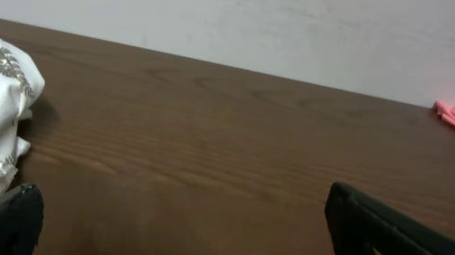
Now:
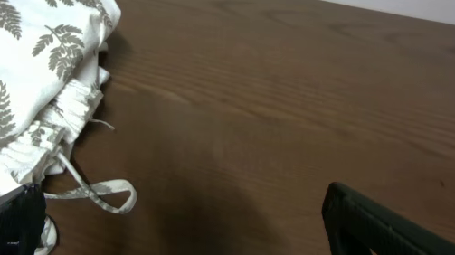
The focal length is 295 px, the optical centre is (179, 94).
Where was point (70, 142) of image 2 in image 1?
out of view
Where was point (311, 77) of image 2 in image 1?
[236, 141]
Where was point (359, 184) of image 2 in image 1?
[281, 249]
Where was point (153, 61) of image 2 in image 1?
[80, 128]
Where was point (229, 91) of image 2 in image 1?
[157, 159]
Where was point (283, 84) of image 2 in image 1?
[210, 149]
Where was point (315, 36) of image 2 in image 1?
[239, 102]
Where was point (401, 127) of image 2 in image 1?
[315, 187]
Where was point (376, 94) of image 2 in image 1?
[293, 156]
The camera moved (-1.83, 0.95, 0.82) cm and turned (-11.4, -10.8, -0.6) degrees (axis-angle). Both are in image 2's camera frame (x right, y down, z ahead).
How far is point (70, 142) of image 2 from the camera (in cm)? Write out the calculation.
In image 1: out of view, so can't triangulate
Depth by eye ~ 24.6 cm
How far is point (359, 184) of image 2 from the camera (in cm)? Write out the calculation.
In image 1: (281, 249)
Lens distortion: small
Corrected for the turn = (281, 249) rotated by (11.4, 10.8, 0.6) degrees = (335, 191)
Shift in x = 335 - 359 = -24 px
Pixels from centre = 335 - 179 = 156 px
Depth = (focal length * move right - pixels from centre * move ahead) / shift = (295 * (-1.83) - 156 * 0.82) / (-24) = (-539.85 - 127.92) / (-24) = -667.77 / (-24) = 27.8 cm
